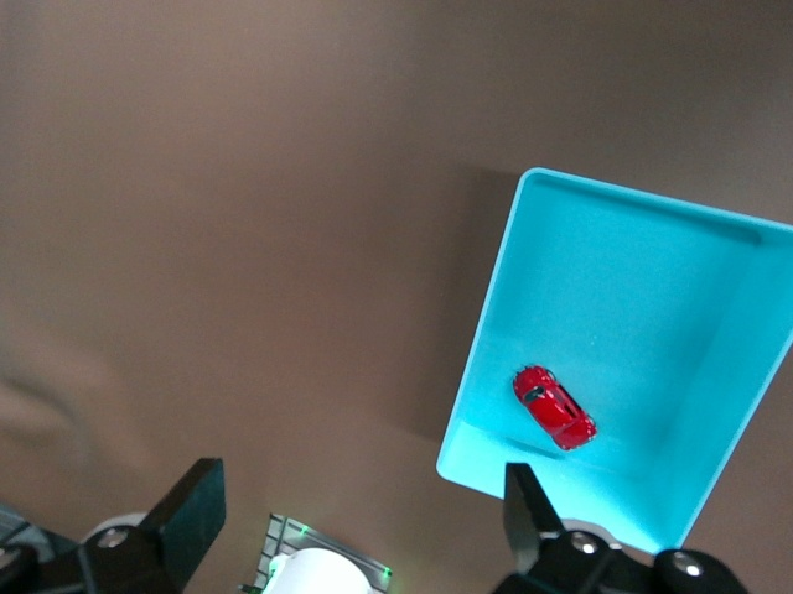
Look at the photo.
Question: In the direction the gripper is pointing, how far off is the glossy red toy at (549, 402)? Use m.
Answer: 0.314

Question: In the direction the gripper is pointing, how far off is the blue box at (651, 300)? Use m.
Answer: 0.311

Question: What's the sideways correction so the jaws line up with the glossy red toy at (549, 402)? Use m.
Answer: right by 0.166

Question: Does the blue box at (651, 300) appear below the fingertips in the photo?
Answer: No.

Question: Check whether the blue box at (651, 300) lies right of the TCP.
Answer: Yes.

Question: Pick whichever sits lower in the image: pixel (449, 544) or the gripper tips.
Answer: Pixel (449, 544).

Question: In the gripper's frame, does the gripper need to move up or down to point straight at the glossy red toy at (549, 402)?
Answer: down

